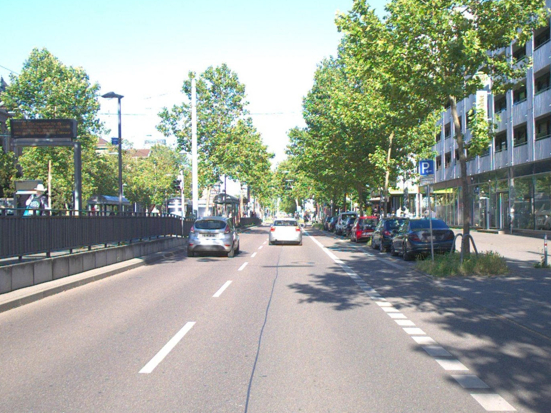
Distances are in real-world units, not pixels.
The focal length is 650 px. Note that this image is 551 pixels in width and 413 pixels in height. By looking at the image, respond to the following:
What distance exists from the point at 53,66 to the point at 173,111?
880 cm

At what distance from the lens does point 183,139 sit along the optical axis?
46.6 metres

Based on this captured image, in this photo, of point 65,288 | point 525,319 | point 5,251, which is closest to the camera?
point 525,319

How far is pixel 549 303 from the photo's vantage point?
1081 centimetres

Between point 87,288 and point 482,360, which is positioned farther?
point 87,288

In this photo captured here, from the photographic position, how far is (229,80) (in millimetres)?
46190

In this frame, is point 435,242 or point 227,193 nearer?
point 435,242

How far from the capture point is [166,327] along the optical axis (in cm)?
850

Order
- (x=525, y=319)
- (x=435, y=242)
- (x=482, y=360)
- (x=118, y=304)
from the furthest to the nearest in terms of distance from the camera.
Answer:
(x=435, y=242) > (x=118, y=304) > (x=525, y=319) > (x=482, y=360)

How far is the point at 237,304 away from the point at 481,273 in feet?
26.7

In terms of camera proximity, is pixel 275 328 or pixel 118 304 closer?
pixel 275 328

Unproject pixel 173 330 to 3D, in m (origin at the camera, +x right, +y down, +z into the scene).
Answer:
(-1.31, 1.52, 8.33)

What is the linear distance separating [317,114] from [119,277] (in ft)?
90.2

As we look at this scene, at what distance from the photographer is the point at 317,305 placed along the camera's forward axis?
1077 centimetres

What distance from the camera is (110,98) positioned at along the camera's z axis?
2078 cm

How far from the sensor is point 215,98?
1948 inches

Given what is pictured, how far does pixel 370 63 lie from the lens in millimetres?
17378

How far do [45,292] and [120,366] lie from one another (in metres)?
5.99

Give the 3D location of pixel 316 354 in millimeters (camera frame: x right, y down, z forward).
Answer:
(446, 1530, 6965)

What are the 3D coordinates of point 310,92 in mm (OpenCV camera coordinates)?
(2338, -7341, 43437)

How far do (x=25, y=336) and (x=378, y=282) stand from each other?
29.5ft

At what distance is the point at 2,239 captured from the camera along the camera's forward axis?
11.6 m

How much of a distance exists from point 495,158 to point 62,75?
32.5m
